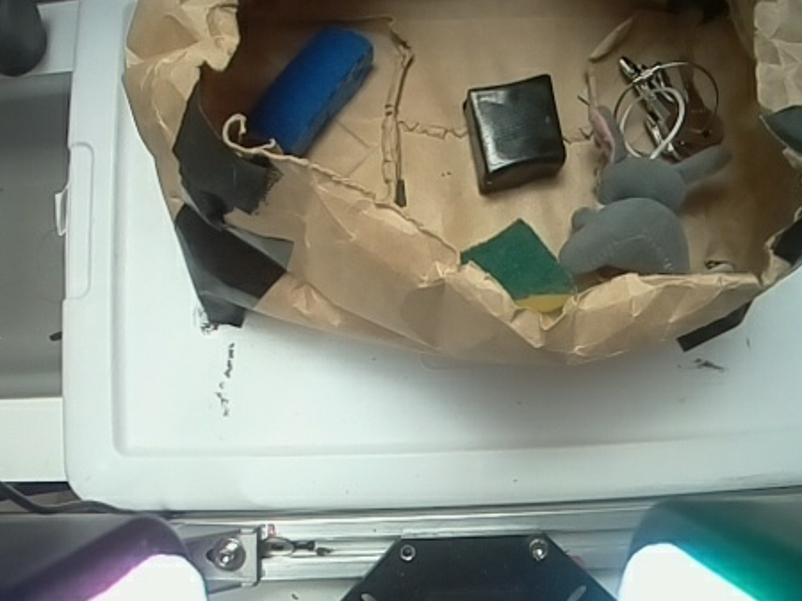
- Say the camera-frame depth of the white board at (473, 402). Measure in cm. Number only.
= 29.0
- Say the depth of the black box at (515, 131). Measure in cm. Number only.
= 28.3
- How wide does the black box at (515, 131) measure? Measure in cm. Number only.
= 4.3
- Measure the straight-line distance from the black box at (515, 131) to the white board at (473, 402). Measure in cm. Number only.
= 13.3
